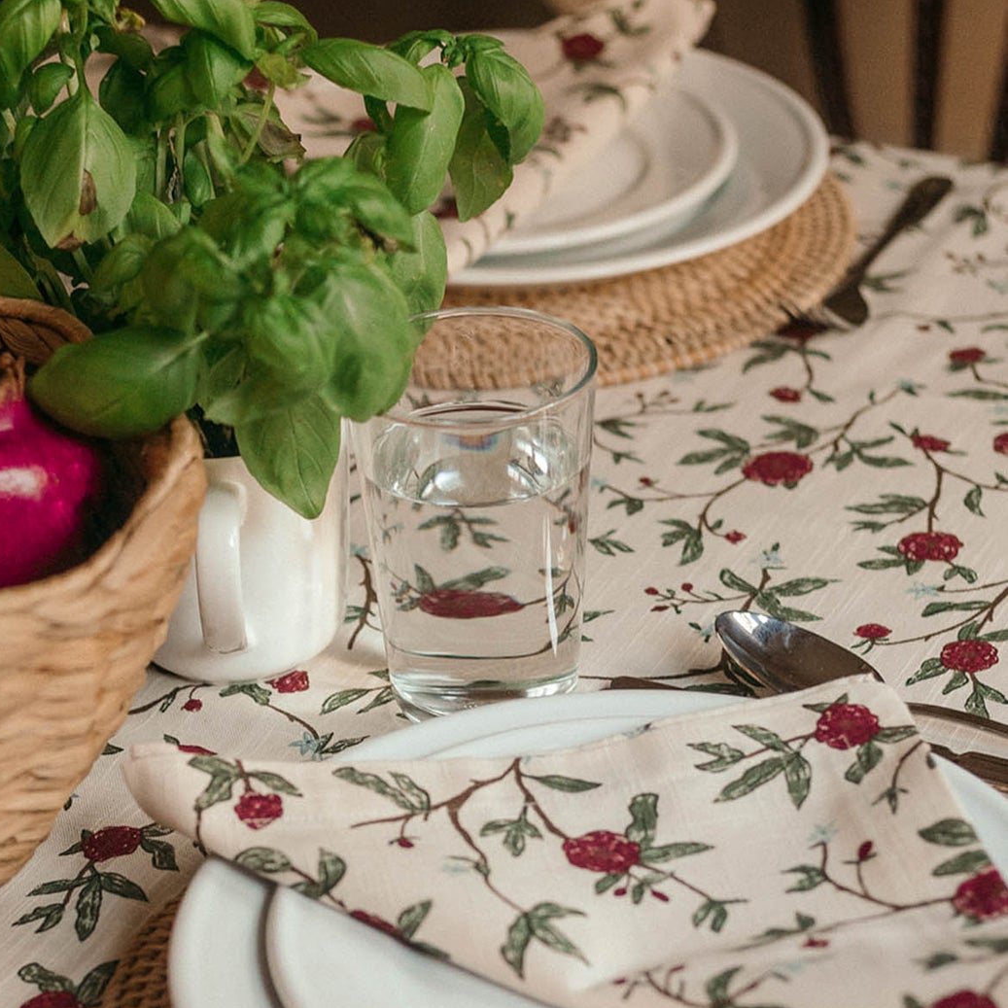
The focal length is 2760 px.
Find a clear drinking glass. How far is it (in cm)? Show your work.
Pixel: (482, 508)
Endpoints: (464, 706), (500, 308)
Size in pixels = √((500 - 464)² + (706 - 308)²) = 400 px
Physical size ≈ 14.5 cm
Depth = focal length · physical size / size in pixels = 2760 · 14.5 / 400 = 100.0 cm
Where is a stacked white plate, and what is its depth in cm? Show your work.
Pixel: (672, 180)
Endpoints: (454, 282), (812, 110)
Size in pixels = √((812 - 454)² + (282 - 110)²) = 397 px
Physical size ≈ 18.6 cm
Depth = focal length · physical size / size in pixels = 2760 · 18.6 / 397 = 129.3 cm
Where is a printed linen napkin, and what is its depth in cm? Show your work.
Pixel: (570, 87)
Endpoints: (313, 154), (713, 14)
Size in pixels = √((713 - 313)² + (154 - 14)²) = 424 px
Physical size ≈ 20.3 cm
Depth = focal length · physical size / size in pixels = 2760 · 20.3 / 424 = 132.1 cm
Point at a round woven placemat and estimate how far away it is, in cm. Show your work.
Pixel: (700, 295)
Endpoints: (446, 301), (853, 245)
Size in pixels = √((853 - 446)² + (301 - 245)²) = 411 px
Physical size ≈ 18.3 cm
Depth = focal length · physical size / size in pixels = 2760 · 18.3 / 411 = 122.9 cm
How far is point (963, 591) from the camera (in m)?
1.052
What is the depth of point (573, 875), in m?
0.887
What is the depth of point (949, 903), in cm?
85.4
